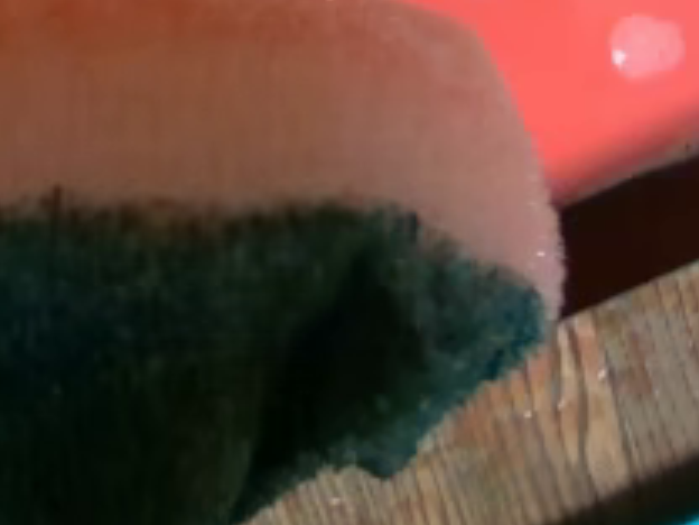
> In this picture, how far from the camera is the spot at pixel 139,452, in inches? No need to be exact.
about 3 inches
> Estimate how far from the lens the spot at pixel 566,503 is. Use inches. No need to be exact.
about 14 inches
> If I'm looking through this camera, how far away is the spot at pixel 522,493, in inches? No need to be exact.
about 13 inches
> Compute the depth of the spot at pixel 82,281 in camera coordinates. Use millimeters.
about 63 millimeters
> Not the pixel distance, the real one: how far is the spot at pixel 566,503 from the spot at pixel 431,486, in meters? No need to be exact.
about 0.04 meters
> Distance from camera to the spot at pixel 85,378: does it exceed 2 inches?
yes
